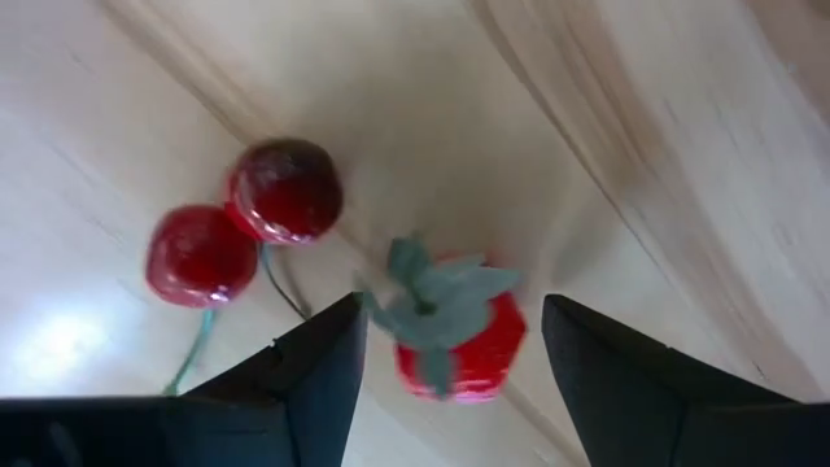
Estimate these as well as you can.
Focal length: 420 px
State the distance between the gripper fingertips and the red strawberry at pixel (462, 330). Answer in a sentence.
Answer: It's 0.6 centimetres.
